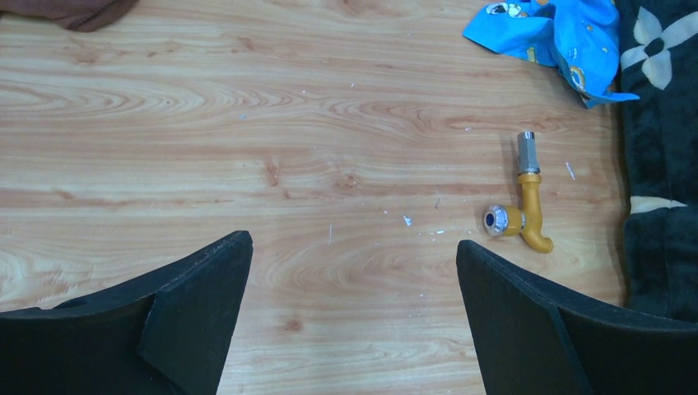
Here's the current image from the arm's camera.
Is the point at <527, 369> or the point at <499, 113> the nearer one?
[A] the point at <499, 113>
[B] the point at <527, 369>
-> B
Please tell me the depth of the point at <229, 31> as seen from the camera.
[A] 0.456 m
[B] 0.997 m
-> A
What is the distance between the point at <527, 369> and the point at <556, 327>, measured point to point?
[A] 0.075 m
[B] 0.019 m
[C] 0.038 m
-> B
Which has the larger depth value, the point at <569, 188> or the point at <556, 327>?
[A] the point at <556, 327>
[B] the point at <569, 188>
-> B
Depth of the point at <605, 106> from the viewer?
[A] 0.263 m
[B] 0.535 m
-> B
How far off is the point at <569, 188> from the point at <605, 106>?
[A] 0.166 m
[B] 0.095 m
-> A
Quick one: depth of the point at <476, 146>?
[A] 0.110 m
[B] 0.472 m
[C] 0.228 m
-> B
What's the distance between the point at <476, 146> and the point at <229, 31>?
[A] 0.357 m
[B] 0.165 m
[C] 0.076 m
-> A
